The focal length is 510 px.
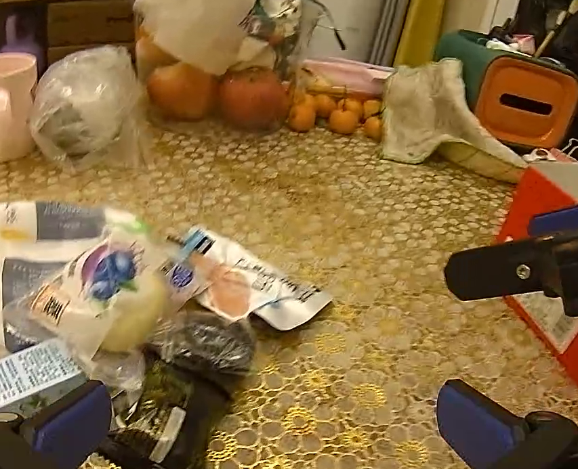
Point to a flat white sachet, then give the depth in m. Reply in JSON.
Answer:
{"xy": [253, 283], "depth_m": 0.338}

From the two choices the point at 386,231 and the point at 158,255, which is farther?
the point at 386,231

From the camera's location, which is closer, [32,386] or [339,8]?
[32,386]

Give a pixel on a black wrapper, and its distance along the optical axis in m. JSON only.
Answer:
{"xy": [169, 432], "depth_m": 0.213}

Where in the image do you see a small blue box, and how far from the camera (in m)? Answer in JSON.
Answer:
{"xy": [13, 378], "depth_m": 0.220}

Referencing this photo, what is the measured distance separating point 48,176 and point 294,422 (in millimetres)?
332

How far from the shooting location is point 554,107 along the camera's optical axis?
66.4 cm

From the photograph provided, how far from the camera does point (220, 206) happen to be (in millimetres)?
444

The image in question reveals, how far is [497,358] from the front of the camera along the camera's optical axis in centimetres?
33.6

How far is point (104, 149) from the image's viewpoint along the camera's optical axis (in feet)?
1.521

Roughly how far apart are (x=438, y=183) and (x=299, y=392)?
0.358 meters

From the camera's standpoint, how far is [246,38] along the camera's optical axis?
531mm

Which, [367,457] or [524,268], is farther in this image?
[367,457]

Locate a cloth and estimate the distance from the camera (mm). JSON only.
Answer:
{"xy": [436, 118], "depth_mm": 657}

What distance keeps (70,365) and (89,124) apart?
28.1 cm

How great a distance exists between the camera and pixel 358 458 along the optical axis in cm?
25.4

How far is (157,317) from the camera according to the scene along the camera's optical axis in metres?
0.259

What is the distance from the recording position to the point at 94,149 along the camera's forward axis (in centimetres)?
45.7

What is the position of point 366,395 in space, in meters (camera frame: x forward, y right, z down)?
(0.292, 0.047, 0.097)

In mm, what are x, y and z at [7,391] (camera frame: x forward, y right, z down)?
(213, -139, 76)

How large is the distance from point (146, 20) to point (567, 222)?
1.521ft
